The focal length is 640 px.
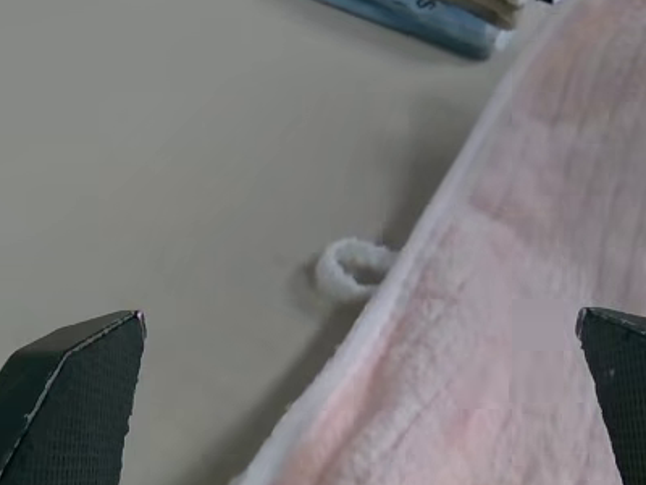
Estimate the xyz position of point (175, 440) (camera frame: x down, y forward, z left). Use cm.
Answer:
(5.1, 16.0, 3.8)

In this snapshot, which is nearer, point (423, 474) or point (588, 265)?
point (423, 474)

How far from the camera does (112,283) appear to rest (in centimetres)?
20.2

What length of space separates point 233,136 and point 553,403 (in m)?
0.183

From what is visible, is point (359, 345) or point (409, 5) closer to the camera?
point (359, 345)

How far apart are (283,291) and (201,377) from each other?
0.049 meters

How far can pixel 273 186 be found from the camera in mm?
271

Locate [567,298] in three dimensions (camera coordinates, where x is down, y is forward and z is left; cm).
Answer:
(2.0, 22.9, -8.8)

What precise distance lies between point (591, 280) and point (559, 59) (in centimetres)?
13.9

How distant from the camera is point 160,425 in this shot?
16.3 cm

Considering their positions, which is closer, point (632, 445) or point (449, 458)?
point (632, 445)

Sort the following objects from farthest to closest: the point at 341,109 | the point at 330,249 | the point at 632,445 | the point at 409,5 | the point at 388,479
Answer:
the point at 409,5, the point at 341,109, the point at 330,249, the point at 388,479, the point at 632,445

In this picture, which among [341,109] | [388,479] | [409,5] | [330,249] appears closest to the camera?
[388,479]

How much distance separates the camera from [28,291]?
191mm

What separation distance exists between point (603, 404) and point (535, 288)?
0.444ft

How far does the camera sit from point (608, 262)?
249mm

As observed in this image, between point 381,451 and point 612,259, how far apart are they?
14.5cm

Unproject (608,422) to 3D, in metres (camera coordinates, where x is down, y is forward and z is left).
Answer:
(0.027, 0.095, -0.043)

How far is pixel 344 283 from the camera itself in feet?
0.726

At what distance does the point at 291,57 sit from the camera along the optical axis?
1.301ft

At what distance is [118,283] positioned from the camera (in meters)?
0.203

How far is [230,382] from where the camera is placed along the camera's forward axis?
0.180m

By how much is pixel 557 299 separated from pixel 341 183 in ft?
0.347
